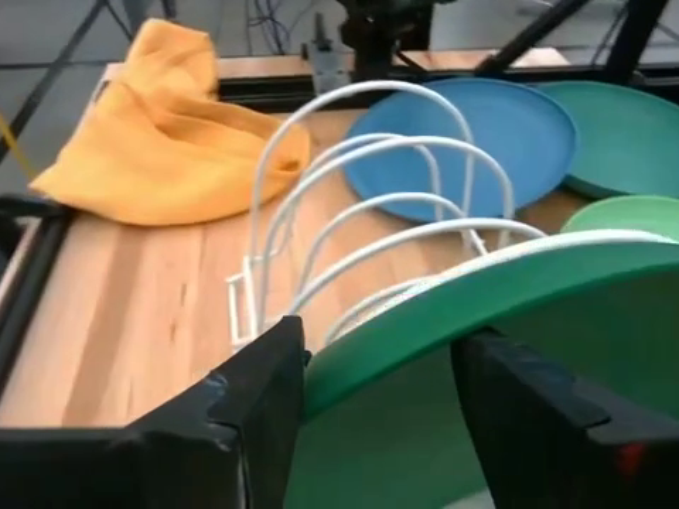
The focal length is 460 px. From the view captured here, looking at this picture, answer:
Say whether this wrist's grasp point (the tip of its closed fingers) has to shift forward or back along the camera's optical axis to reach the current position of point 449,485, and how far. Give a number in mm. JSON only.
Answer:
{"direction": "forward", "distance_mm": 58}

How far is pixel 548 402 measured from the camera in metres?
0.07

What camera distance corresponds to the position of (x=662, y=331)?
0.14 metres

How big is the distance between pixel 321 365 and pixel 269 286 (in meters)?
0.34

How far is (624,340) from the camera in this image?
0.459 ft

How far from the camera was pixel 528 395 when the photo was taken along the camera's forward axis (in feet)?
0.24

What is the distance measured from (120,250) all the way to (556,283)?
0.46 meters

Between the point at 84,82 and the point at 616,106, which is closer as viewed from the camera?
the point at 616,106

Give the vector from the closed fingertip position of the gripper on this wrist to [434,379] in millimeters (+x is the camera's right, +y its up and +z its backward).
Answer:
(18, -17, -27)

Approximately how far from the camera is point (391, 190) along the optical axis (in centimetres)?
51.9

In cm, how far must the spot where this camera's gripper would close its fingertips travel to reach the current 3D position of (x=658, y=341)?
9.6

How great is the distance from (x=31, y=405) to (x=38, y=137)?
1986 mm

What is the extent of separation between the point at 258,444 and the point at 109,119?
20.16 inches

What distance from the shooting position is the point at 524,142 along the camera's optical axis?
54.0 centimetres

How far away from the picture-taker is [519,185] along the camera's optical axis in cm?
49.2

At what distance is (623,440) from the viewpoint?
0.06m

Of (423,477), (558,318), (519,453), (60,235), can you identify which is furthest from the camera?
(60,235)

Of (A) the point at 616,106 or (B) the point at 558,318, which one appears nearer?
(B) the point at 558,318

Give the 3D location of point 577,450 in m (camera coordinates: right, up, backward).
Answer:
(0.032, -0.026, -0.060)

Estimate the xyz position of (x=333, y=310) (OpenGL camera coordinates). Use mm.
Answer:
(-6, -52, -423)

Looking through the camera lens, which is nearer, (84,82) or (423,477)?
(423,477)

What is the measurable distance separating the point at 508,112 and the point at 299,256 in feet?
1.08

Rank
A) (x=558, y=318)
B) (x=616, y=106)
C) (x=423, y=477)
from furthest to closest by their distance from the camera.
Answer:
1. (x=616, y=106)
2. (x=423, y=477)
3. (x=558, y=318)

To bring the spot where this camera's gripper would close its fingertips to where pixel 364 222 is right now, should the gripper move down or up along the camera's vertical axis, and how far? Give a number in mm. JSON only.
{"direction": "up", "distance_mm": 55}

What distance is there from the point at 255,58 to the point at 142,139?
343mm

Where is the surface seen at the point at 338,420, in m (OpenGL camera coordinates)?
(0.000, -0.049, -0.134)

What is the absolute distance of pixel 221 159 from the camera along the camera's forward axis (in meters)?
0.51
